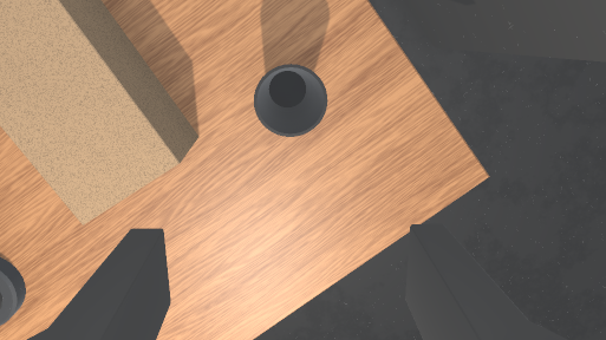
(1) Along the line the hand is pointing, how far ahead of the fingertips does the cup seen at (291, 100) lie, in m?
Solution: 0.334 m.
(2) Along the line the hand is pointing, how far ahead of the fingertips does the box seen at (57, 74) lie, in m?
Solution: 0.239 m.
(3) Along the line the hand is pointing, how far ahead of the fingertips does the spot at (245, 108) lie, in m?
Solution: 0.337 m.
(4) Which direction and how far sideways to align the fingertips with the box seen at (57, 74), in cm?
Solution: 19.3 cm left.
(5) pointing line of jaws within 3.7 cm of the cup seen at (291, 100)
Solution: Yes.
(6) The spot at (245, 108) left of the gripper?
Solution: Yes.
